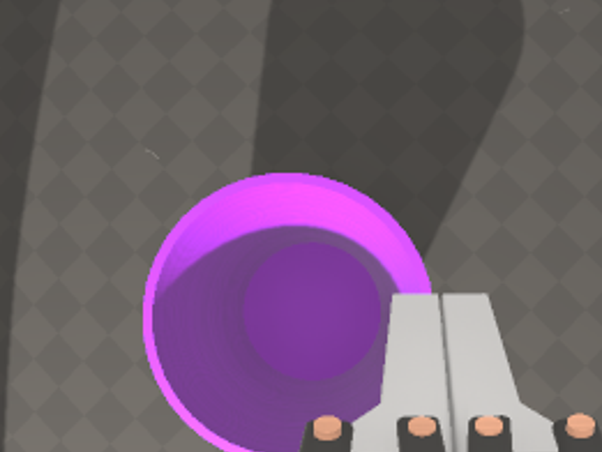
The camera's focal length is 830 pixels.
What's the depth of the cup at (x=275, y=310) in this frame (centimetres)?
32.7 centimetres
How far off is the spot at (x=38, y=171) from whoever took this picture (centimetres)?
34.6 centimetres
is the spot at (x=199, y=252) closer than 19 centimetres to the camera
No
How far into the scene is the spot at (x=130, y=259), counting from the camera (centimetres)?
33.8 centimetres
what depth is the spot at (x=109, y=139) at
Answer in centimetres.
34.3 centimetres
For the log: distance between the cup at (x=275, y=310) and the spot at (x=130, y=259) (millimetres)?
65 millimetres
